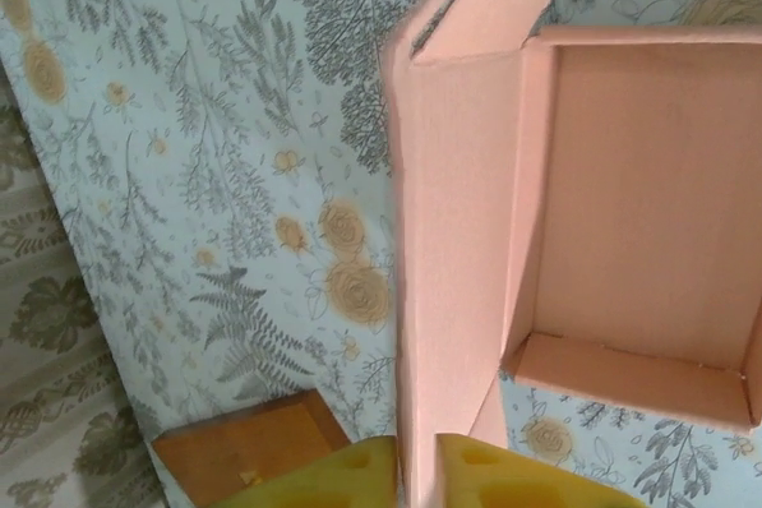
Query: Advance the TCP 7 centimeters along its approach direction: would it remain short of the box near (638, 208)? Write 1 for yes and 0 for no.
Result: 1
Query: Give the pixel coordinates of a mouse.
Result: Mouse not found.
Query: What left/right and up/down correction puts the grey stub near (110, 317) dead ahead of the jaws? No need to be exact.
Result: Not in view.
